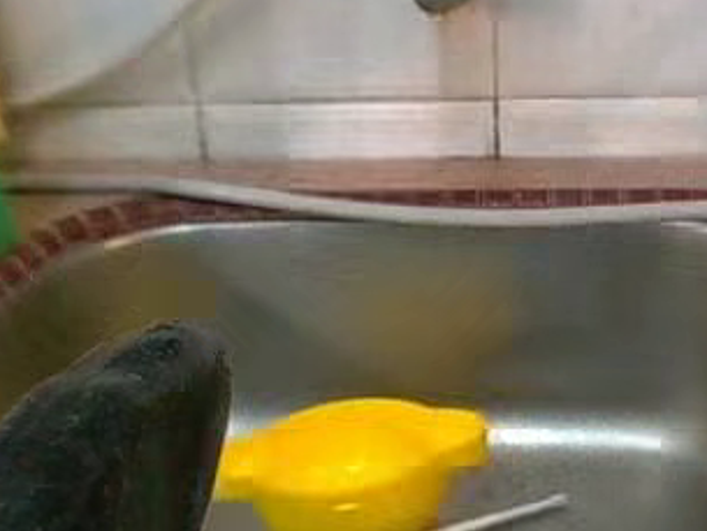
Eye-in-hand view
the steel sink @ 668,304 observed depth: 0.493 m
the spoon @ 508,515 / the steel sink @ 668,304 distance: 0.143 m
distance camera to the spoon @ 508,515: 0.487 m
point 163,49 distance from lens: 0.600 m
distance between point 687,379 and point 270,316: 0.240 m
far object the yellow bowl @ 353,467 vs point 270,316: point 270,316
point 96,444 range from camera: 0.073 m
point 86,151 camera distance: 0.636 m
